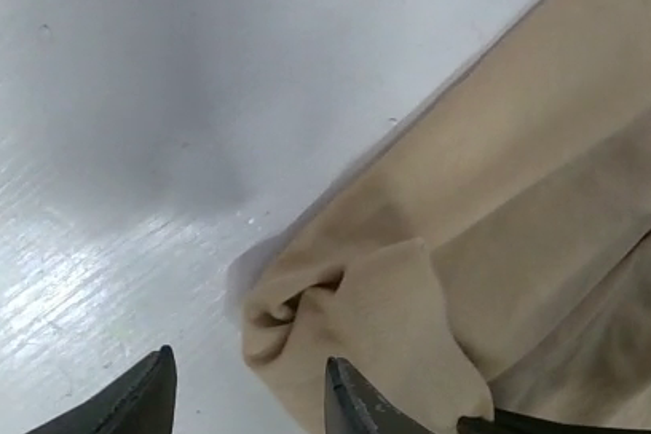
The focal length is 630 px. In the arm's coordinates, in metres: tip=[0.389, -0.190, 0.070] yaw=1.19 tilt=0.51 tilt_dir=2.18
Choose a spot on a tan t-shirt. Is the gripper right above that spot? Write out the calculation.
Tan t-shirt: pixel (564, 179)
Spot straight below the gripper: (202, 270)
Error right in the picture ≈ 0.129 m
Error up in the picture ≈ 0.022 m
Picture right, in the arm's axes = (cos(yaw), sin(yaw)) = (cos(1.19), sin(1.19)) = (0.372, 0.928)
Picture up, in the arm's axes = (-sin(yaw), cos(yaw)) = (-0.928, 0.372)
Move = error right × picture right + error up × picture up = 0.129 × (0.372, 0.928) + 0.022 × (-0.928, 0.372) = (0.028, 0.128) m
Goal = tip + move = (0.389, -0.190) + (0.028, 0.128) = (0.417, -0.062) m
Length of the move = √(0.028² + 0.128²) = 0.131 m
Lined up (within 0.02 m)? 0.131 ≥ 0.02, so no
